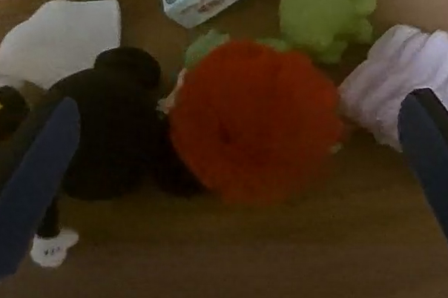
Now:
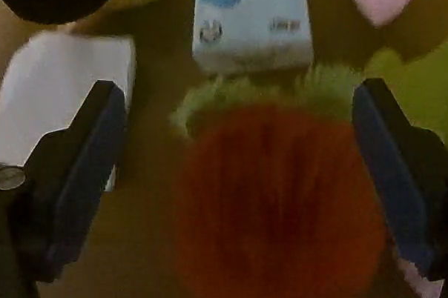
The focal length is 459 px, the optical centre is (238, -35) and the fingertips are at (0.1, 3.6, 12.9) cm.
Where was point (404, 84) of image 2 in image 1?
out of view
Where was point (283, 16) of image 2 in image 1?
out of view
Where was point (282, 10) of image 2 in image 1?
out of view
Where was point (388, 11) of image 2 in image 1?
out of view
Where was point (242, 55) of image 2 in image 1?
[199, 2]
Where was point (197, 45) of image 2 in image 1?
[167, 8]
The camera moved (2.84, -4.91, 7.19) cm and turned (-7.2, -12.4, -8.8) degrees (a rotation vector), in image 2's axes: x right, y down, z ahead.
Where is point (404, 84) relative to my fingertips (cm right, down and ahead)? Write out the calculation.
Match in image 1: out of view, so can't triangulate
Estimated depth ≈ 16.2 cm
Right of the camera ≈ 6.3 cm
Down from the camera ≈ 4.5 cm
From the fingertips = (right, down, depth) - fingertips = (6.3, 4.5, 16.2) - (0.1, 3.6, 12.9) = (6.2, 0.9, 3.3) cm
Would the fingertips close on that exact spot? no
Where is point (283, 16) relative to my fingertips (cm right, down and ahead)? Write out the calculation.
Match in image 1: out of view, so can't triangulate
Estimated depth ≈ 19.3 cm
Right of the camera = (x - centre x) × depth / focal length = (283 - 238) × 19.3 / 459 = 1.9 cm
Down from the camera = (y - centre y) × depth / focal length = (16 - (-35)) × 19.3 / 459 = 2.1 cm
From the fingertips = (right, down, depth) - fingertips = (1.9, 2.1, 19.3) - (0.1, 3.6, 12.9) = (1.8, -1.5, 6.4) cm
Would the fingertips close on that exact spot? no
